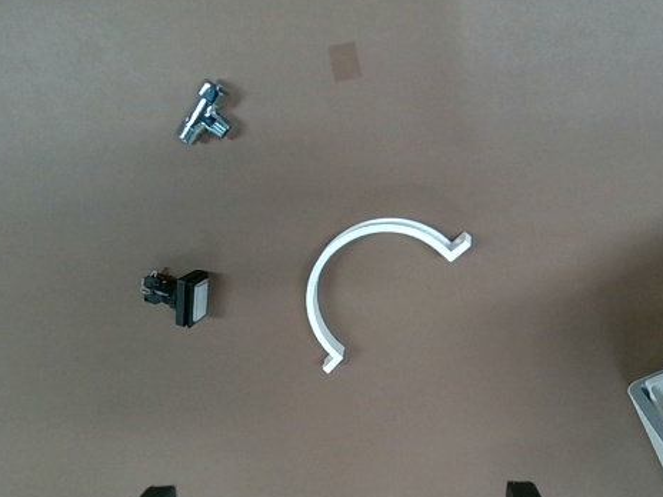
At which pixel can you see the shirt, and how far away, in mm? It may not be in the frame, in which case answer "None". None
Locate a small black-white switch with one point. It may not be in the frame, in which case answer "None". (182, 297)
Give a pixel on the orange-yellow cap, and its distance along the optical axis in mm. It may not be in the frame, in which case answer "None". None
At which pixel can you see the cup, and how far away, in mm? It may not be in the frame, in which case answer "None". None
